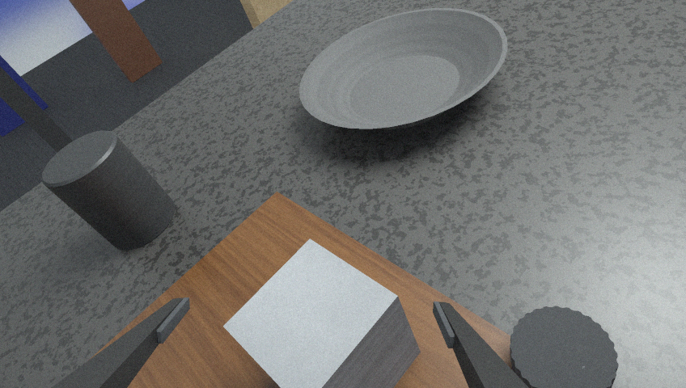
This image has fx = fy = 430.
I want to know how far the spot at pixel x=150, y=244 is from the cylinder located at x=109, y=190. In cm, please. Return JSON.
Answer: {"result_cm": 4.8}
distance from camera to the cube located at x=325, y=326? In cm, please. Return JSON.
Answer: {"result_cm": 14.7}
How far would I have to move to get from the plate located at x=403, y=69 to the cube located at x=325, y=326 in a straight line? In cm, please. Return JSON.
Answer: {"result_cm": 23.1}
